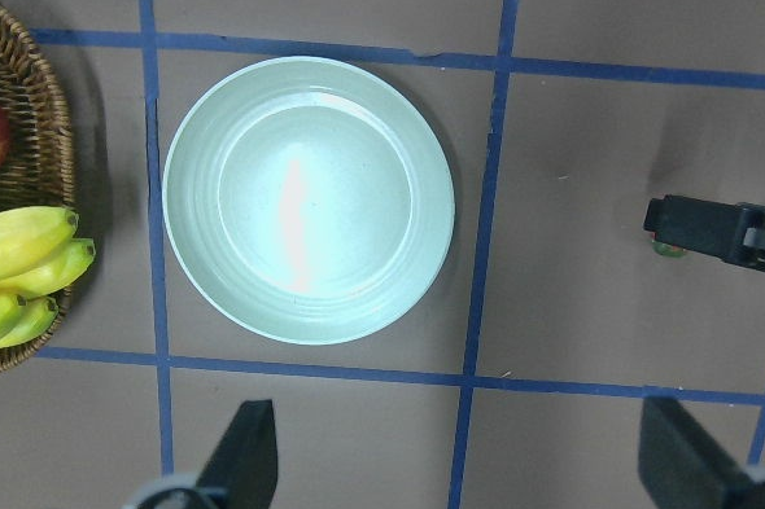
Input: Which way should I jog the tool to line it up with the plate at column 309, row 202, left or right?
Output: left
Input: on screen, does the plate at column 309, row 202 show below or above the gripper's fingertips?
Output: above
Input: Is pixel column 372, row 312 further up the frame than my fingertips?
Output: yes
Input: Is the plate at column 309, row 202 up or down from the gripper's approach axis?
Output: up
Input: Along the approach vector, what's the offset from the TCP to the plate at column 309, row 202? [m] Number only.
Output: 0.277
